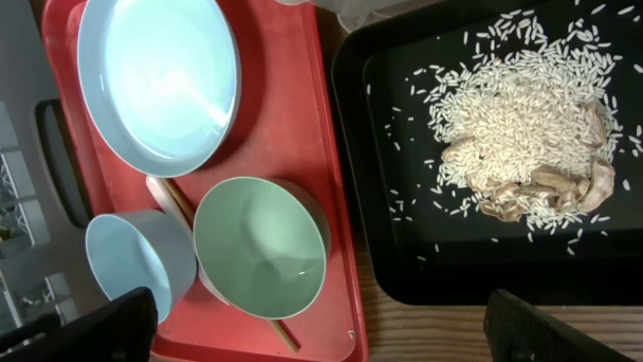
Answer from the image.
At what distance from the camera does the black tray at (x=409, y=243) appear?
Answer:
About 0.269 metres
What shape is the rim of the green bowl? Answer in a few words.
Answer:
Round, roughly circular
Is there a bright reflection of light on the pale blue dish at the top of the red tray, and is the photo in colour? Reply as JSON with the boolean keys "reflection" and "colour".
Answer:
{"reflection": true, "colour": true}
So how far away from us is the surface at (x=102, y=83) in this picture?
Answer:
About 0.341 metres
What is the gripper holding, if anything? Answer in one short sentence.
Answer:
The gripper doesn't appear to be holding anything.
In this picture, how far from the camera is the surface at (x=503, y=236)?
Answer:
About 0.241 metres
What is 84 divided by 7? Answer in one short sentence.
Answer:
84 divided by 7 is 12.
